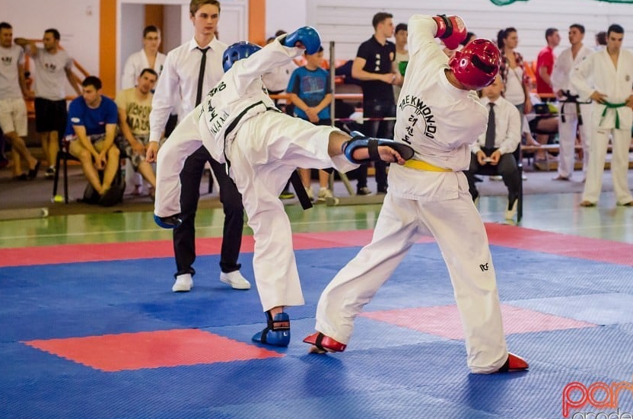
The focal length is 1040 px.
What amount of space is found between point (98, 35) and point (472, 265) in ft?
41.5

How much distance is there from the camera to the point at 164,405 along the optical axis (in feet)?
13.6

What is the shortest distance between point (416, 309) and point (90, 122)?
6207mm

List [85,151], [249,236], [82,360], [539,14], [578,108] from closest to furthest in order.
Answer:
[82,360], [249,236], [85,151], [578,108], [539,14]

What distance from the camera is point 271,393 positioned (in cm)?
435

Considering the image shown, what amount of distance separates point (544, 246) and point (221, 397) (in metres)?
4.89

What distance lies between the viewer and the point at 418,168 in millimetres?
4820

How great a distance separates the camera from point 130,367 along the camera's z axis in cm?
477

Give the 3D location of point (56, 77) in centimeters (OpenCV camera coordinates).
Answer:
(-347, -177, 1385)

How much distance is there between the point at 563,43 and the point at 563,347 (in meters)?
14.7

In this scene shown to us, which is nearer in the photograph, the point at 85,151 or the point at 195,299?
the point at 195,299

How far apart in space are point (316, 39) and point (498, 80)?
220 inches

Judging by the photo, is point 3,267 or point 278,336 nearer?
point 278,336

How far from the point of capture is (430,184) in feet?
15.6

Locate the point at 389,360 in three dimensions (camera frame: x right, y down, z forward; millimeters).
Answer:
(343, 715, 4906)

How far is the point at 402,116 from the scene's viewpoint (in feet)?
15.9

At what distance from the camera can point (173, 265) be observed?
301 inches

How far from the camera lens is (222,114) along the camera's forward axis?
5331 mm

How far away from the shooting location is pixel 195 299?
638cm

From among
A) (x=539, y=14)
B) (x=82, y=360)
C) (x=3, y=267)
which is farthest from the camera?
(x=539, y=14)

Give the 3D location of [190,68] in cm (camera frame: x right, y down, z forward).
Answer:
(-80, -90, 660)

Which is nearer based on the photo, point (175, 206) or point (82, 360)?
point (82, 360)

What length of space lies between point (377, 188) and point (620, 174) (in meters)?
2.76
